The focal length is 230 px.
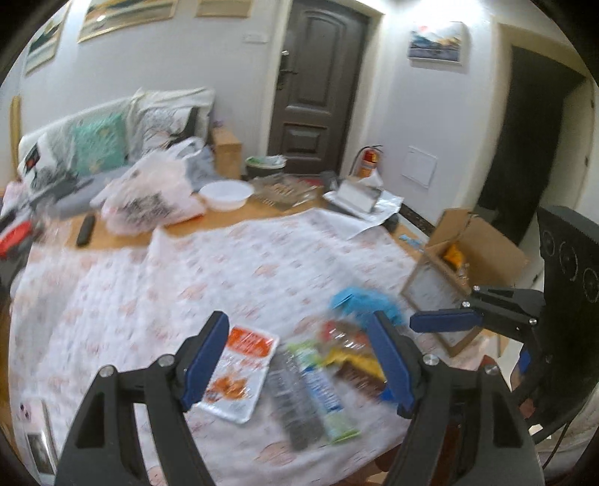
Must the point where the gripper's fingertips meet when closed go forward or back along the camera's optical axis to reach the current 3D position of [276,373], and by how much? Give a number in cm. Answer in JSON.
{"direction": "forward", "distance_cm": 11.4}

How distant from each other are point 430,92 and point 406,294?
190.6 centimetres

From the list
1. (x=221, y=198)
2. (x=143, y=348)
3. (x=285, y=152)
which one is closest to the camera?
(x=143, y=348)

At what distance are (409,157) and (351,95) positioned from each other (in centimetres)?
91.3

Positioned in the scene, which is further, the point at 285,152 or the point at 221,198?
the point at 285,152

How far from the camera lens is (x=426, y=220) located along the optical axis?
1703mm

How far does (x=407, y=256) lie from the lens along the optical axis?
19.76 inches

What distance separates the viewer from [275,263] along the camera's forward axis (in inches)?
16.60

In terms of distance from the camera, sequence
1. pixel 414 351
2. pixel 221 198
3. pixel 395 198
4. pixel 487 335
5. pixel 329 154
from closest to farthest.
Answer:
pixel 414 351 < pixel 487 335 < pixel 221 198 < pixel 395 198 < pixel 329 154

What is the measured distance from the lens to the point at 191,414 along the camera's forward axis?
0.603 ft

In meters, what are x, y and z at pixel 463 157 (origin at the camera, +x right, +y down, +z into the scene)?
(1.213, -0.705, 1.253)

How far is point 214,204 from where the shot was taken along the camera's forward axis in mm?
540

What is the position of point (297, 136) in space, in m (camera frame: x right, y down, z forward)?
(-0.015, -1.130, 2.017)

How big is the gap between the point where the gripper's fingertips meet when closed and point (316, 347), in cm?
17.1

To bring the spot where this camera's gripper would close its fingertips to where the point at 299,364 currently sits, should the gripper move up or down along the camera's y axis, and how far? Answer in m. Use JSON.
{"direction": "down", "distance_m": 0.101}

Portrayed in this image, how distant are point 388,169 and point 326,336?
2095 millimetres

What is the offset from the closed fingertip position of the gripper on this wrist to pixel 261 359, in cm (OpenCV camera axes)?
(-4.5, 9.5, 12.7)

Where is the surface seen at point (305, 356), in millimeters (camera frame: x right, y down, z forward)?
(8, 129, 265)

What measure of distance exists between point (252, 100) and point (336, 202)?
145.0 cm

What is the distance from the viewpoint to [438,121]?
1345 mm

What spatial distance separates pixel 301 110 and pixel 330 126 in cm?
37.2

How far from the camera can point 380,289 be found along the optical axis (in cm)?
35.5

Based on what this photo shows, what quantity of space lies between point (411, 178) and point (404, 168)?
12.3 cm

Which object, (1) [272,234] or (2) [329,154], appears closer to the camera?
(1) [272,234]

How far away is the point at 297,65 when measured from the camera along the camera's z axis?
5.053ft

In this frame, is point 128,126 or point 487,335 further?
point 128,126

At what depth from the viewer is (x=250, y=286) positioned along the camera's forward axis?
366 mm
